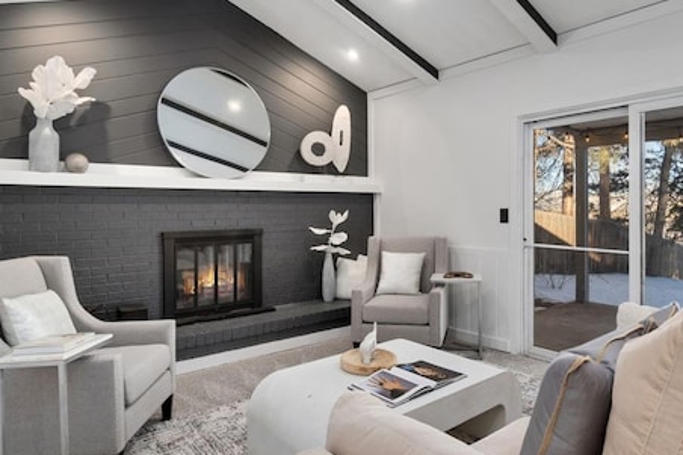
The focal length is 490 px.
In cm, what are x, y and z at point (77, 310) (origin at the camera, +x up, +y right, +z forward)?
(-44, -142, 279)

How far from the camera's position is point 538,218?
152 inches

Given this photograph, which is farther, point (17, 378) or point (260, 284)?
point (260, 284)

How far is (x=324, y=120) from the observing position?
495cm

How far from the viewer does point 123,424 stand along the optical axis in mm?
2203

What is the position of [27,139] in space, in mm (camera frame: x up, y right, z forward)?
(612, -2153, 3526)

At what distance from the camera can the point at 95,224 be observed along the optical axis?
3.78m

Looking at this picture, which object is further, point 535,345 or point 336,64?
point 336,64

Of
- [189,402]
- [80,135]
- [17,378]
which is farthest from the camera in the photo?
[80,135]

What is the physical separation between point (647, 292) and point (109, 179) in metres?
3.82

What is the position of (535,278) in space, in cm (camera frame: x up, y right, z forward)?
(-41, 157, 389)

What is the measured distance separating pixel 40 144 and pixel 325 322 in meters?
2.60

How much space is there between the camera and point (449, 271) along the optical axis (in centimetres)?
425

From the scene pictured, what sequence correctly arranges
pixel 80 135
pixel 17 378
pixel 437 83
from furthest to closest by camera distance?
pixel 437 83
pixel 80 135
pixel 17 378

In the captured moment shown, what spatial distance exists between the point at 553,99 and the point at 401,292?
6.36 feet

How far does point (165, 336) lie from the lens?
280 centimetres

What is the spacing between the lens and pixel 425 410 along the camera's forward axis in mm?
1942

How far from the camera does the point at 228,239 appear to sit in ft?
14.3

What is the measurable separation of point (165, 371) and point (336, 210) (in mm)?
2621

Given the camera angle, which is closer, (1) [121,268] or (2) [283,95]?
(1) [121,268]

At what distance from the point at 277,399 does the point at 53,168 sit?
2.42m

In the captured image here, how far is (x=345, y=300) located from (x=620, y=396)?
391cm

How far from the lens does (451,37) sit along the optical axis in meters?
3.89
